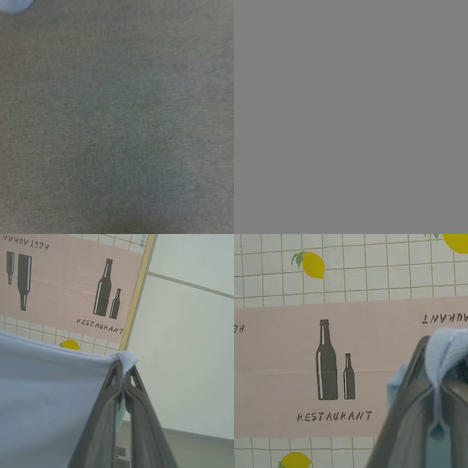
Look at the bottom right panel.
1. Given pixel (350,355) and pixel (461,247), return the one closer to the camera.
pixel (461,247)
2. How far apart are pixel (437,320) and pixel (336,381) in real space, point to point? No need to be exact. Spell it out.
two hundred fifty-four millimetres
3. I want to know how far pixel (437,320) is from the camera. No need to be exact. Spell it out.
five hundred thirty-seven millimetres
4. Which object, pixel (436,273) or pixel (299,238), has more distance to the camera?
pixel (299,238)
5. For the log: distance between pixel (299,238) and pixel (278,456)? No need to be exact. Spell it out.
four hundred eighty-six millimetres
